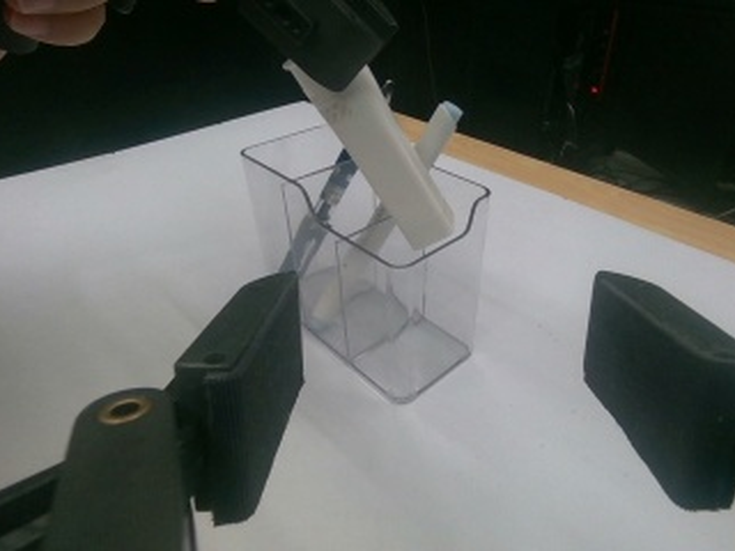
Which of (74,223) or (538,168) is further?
(538,168)

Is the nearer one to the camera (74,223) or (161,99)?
(74,223)

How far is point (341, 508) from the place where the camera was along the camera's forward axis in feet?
0.697

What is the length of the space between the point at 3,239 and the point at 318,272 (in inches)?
11.86

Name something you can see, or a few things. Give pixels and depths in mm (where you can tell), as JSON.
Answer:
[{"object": "clear holder", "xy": [412, 345]}, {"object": "white marker", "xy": [370, 157], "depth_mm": 198}]

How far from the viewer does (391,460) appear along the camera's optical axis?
23.0 cm

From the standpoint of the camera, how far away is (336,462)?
9.08 inches

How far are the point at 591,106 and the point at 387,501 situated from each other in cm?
204.9

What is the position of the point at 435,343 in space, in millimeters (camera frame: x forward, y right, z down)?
(247, 34, 34)

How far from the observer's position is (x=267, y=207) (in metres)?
0.275

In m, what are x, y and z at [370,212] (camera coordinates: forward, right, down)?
(0.302, 0.002, -0.038)

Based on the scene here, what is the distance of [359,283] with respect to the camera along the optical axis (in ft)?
0.758

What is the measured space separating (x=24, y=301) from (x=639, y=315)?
379 mm

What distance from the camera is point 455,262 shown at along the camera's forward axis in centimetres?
22.7

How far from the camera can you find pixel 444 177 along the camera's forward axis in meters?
0.246

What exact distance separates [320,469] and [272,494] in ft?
0.076

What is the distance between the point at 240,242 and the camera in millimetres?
394

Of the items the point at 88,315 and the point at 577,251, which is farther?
the point at 577,251
